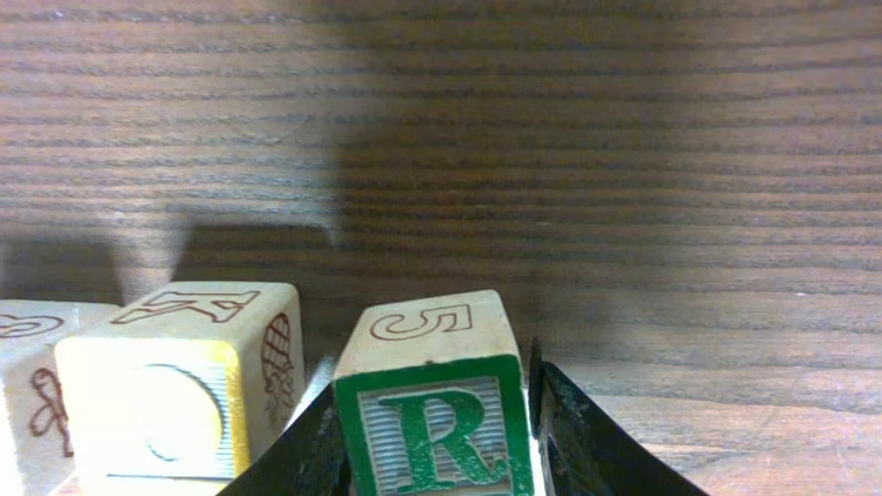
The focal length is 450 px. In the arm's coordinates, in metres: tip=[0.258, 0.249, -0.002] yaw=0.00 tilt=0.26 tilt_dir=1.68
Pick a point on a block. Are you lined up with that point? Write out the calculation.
Block: at (427, 374)
Going straight down, the gripper lands at: (435, 410)
Gap right in the image ≈ -0.001 m
Gap up in the image ≈ 0.014 m
Image right, in the arm's axes = (cos(yaw), sin(yaw)) = (cos(0.00), sin(0.00)) = (1.000, 0.000)
Image up, in the arm's axes = (-sin(yaw), cos(yaw)) = (0.000, 1.000)
Move = gap right × image right + gap up × image up = -0.001 × (1.000, 0.000) + 0.014 × (0.000, 1.000) = (-0.001, 0.014) m
Target = tip + move = (0.258, 0.249) + (-0.001, 0.014) = (0.257, 0.263) m
Length of the move = √((-0.001)² + 0.014²) = 0.014 m
Lined up (within 0.02 m)? 0.014 < 0.02, so yes
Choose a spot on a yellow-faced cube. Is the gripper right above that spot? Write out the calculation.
Yellow-faced cube: at (182, 372)
Going straight down, the gripper lands at: (435, 410)
Gap right in the image ≈ -0.039 m
Gap up in the image ≈ 0.018 m
Image right, in the arm's axes = (cos(yaw), sin(yaw)) = (cos(0.00), sin(0.00)) = (1.000, 0.000)
Image up, in the arm's axes = (-sin(yaw), cos(yaw)) = (0.000, 1.000)
Move = gap right × image right + gap up × image up = -0.039 × (1.000, 0.000) + 0.018 × (0.000, 1.000) = (-0.039, 0.018) m
Target = tip + move = (0.258, 0.249) + (-0.039, 0.018) = (0.219, 0.267) m
Length of the move = √((-0.039)² + 0.018²) = 0.043 m
Lined up (within 0.02 m)? 0.043 ≥ 0.02, so no
